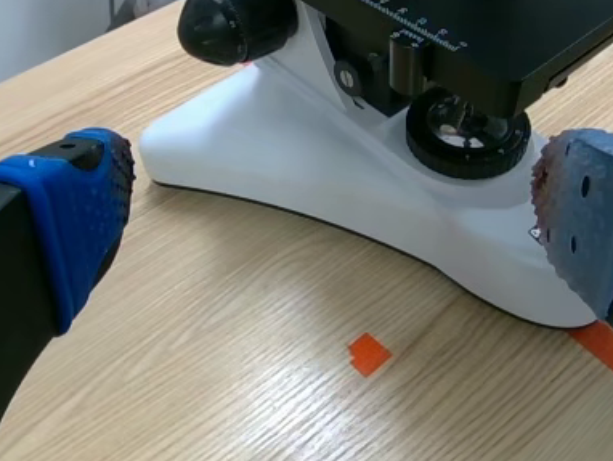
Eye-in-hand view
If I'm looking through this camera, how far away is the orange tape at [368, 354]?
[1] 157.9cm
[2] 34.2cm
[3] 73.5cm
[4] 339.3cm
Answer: 2
